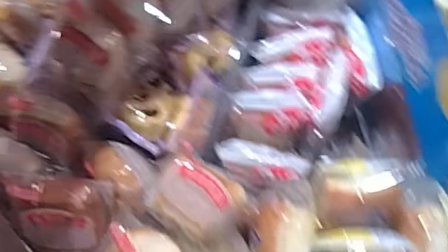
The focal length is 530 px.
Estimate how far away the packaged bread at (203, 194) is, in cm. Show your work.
Endpoints: (154, 177), (241, 221)
Real size: about 10.4 cm
Size in pixels = sqrt((241 - 154)^2 + (221 - 177)^2) = 97 px
Depth = focal length * real size / size in pixels = 530 * 10.4 / 97 = 56.8 cm
